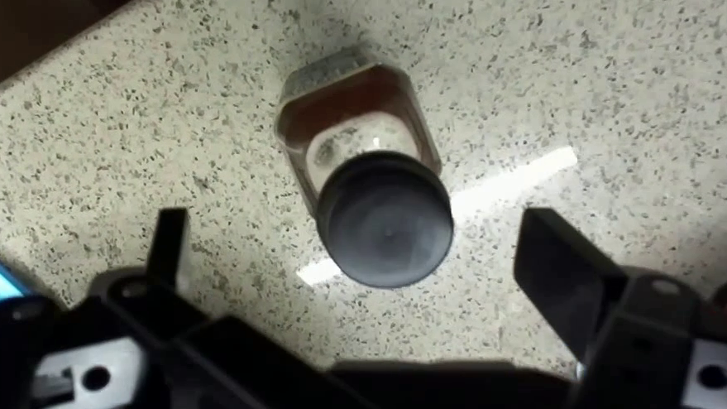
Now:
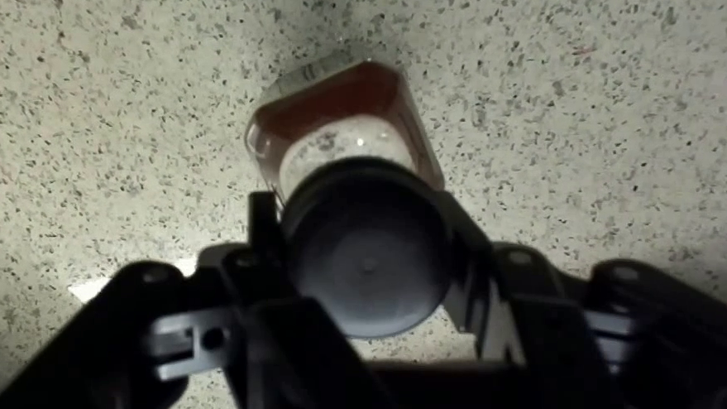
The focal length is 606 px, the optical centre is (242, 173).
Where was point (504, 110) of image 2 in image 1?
out of view
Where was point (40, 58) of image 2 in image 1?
[254, 26]
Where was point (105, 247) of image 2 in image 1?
hidden
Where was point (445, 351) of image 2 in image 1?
[703, 229]
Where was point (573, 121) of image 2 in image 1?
out of view
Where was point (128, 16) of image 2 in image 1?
out of view
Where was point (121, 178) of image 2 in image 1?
hidden
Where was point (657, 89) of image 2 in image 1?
out of view
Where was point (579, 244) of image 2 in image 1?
out of view
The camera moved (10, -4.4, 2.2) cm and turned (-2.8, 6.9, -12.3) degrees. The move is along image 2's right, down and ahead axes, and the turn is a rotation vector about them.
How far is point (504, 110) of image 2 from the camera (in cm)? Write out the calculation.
In image 1: out of view, so can't triangulate
Depth ≈ 34.8 cm
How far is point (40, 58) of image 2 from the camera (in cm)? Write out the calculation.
In image 1: (254, 26)
Lens distortion: small
Without the rotation = (254, 26) rotated by (2.8, -6.9, 12.3) degrees = (216, -8)
Shift in x = 216 - 40 = 176 px
Pixels from centre = 216 - 242 = -26 px
Depth = (focal length * move right - pixels from centre * move ahead) / shift = (606 * 10 - (-26) * 2.2) / 176 = (6060 - (-57.2)) / 176 = 6117.2 / 176 = 34.8 cm
